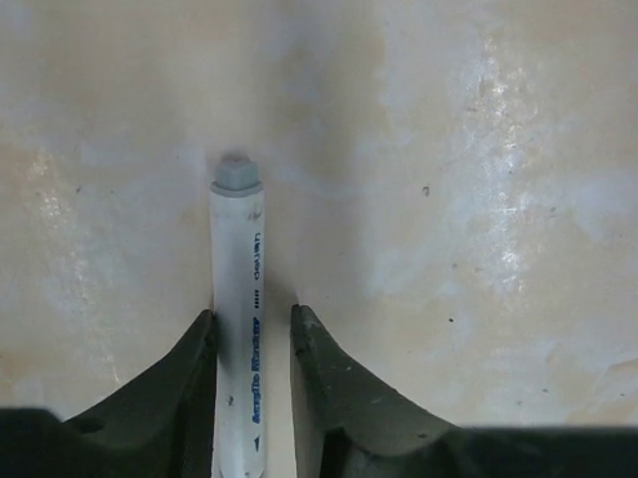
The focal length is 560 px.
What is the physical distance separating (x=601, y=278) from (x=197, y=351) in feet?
0.369

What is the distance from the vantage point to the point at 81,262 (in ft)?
0.461

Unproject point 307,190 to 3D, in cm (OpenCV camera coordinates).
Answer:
(-0.3, -1.2, 14.2)

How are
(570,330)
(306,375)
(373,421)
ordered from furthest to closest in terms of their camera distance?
(570,330) > (306,375) > (373,421)

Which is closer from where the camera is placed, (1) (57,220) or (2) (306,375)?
(2) (306,375)

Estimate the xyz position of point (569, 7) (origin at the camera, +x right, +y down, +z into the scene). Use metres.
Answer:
(0.057, -0.053, 0.135)

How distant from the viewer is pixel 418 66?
13.5 cm

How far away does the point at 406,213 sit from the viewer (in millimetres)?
147

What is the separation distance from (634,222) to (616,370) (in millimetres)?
45

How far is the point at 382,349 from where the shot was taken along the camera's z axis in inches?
6.25

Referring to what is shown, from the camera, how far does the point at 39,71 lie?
125 mm

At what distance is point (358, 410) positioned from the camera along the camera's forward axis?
82mm

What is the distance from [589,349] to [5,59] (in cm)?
17.2

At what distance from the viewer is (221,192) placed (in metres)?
0.137

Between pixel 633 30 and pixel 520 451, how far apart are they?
0.135 metres

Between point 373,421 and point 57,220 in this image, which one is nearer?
point 373,421

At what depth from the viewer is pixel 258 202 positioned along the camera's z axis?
13.9 centimetres

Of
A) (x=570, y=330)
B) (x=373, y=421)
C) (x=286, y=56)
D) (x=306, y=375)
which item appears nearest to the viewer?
(x=373, y=421)

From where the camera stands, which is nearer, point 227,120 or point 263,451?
point 227,120

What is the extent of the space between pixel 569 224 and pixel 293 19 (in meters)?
0.088

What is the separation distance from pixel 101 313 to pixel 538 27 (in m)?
0.130

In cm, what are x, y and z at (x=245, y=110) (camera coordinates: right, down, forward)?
(-1.8, -3.1, 13.3)

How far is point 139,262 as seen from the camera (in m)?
0.143
